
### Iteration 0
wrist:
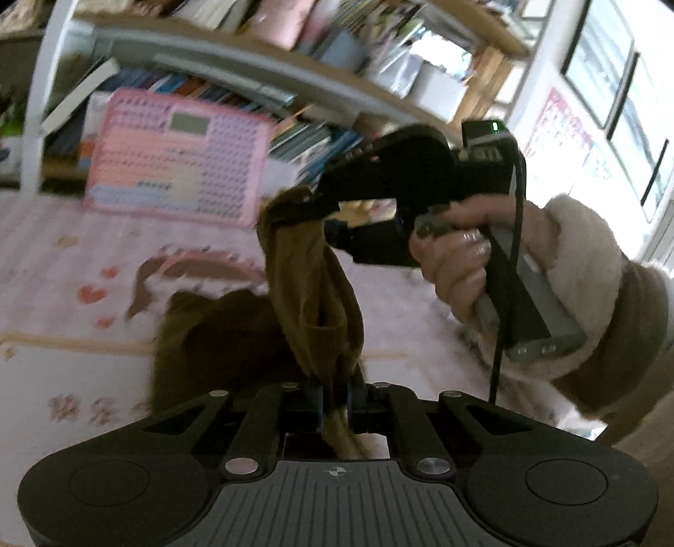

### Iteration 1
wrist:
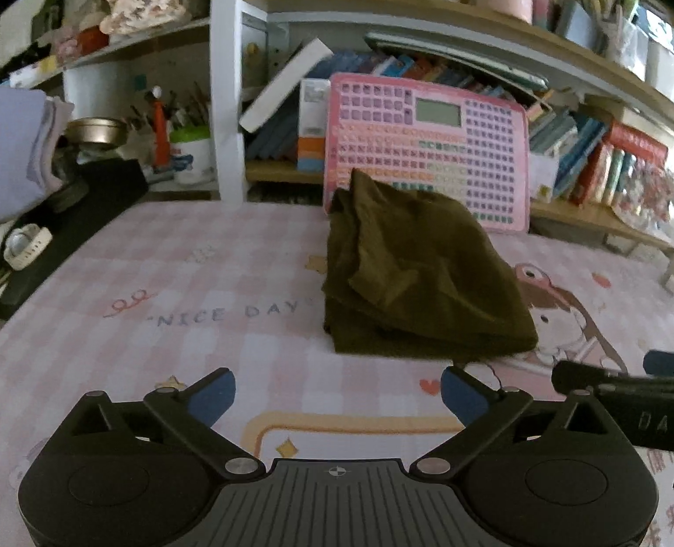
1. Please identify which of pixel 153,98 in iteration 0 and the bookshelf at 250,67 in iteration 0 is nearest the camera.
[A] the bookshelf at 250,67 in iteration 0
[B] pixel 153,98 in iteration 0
[B] pixel 153,98 in iteration 0
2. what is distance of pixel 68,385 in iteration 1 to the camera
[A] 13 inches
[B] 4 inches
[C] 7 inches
[C] 7 inches
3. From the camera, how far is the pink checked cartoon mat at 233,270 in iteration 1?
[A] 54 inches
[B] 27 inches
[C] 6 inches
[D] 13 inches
[D] 13 inches
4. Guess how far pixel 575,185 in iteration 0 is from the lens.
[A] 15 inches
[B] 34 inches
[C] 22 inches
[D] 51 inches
[D] 51 inches
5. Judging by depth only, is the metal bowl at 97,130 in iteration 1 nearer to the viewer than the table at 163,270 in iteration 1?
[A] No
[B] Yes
[A] No
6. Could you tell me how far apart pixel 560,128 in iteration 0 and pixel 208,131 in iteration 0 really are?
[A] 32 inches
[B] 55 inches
[B] 55 inches
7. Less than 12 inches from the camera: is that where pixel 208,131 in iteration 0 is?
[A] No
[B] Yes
[A] No
